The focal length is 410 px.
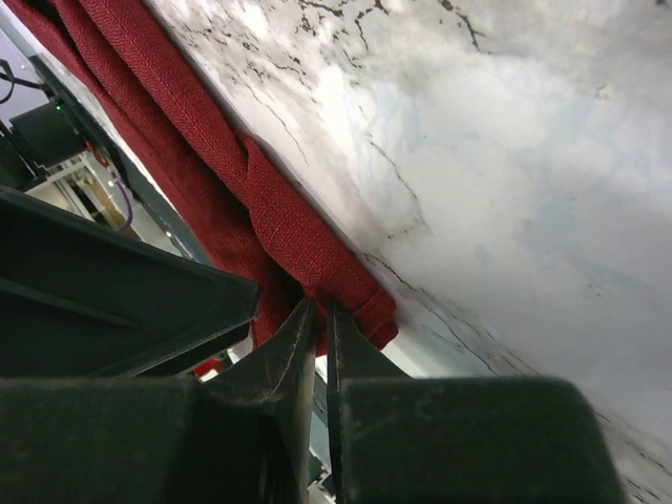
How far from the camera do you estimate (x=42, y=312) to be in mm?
111

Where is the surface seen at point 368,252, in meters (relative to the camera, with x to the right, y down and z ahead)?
(0.009, 0.000, 0.125)

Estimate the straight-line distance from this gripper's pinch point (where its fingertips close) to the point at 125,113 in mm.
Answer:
119

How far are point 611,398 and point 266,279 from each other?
0.375ft

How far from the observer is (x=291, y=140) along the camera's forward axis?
119 mm

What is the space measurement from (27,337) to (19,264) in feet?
0.069

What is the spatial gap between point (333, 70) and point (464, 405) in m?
0.075

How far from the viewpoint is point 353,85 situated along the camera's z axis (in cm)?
8.5

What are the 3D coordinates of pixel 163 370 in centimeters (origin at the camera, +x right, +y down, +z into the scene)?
(-6.5, 4.3, 15.3)

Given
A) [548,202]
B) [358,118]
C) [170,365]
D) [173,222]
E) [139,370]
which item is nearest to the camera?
[548,202]

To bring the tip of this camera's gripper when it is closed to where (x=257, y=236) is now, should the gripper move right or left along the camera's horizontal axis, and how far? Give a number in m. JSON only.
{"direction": "left", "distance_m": 0.022}

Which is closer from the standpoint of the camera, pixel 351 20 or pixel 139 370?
pixel 351 20

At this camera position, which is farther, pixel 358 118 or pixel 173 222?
pixel 173 222

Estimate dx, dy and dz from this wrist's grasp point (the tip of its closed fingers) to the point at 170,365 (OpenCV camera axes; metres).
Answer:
(-0.057, 0.022, 0.004)

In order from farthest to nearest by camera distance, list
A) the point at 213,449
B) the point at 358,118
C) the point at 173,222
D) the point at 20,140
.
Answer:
the point at 20,140 → the point at 173,222 → the point at 358,118 → the point at 213,449

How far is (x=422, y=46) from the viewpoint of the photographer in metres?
0.066

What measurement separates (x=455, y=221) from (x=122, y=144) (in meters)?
0.384

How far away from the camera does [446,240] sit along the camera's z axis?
0.092 m

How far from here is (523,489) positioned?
1.13 inches

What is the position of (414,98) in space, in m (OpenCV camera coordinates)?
(0.014, -0.028, 0.074)

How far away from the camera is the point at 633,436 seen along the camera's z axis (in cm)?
8.2

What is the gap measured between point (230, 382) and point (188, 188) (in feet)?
0.345

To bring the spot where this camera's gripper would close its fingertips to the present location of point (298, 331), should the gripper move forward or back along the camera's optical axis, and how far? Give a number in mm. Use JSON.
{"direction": "back", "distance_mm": 37}

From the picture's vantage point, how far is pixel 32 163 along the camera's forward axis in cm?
46.3

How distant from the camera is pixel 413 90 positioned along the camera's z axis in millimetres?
74

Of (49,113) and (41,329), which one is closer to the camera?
(41,329)

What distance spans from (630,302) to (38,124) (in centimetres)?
57.1
